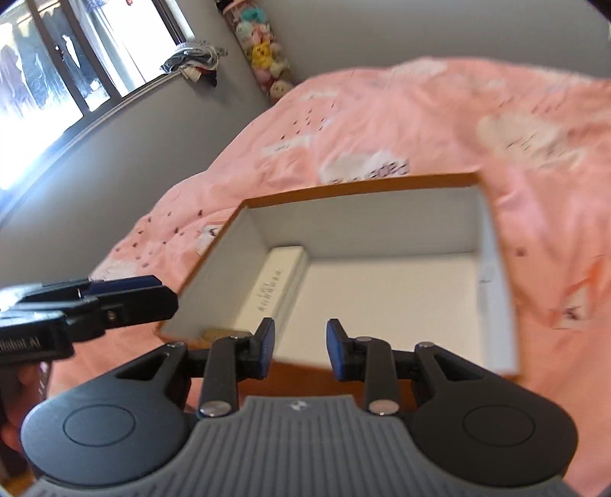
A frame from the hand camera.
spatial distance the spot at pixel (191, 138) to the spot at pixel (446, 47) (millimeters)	1584
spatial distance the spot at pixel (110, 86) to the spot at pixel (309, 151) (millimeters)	1437
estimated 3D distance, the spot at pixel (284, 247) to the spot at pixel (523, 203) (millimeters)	340
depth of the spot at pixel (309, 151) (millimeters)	537
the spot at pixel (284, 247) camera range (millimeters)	413
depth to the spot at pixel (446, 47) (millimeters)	1140
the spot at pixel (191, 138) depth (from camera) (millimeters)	1475
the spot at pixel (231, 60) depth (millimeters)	1606
